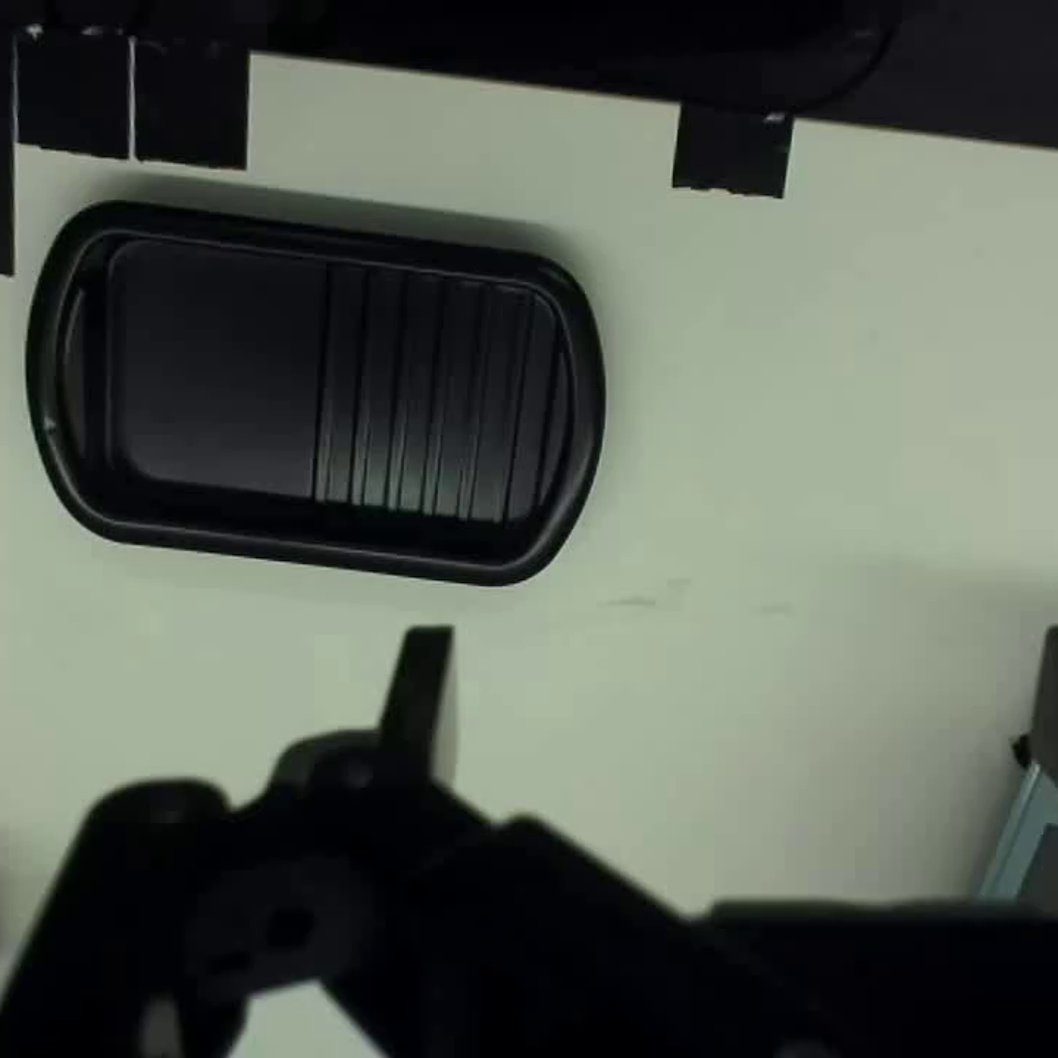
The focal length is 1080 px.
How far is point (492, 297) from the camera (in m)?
0.488
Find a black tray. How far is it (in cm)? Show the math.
Location: (321, 391)
Edges: (27, 360), (602, 433)
Span in the image = √((602 − 27)² + (433 − 360)²) = 580 px
Actual span ≈ 26.0 cm
Distance from the camera = focal length × actual span ÷ span in the image = 1080 × 26.0 ÷ 580 = 48.4 cm
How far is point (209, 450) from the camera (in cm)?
51.5
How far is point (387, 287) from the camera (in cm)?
48.8
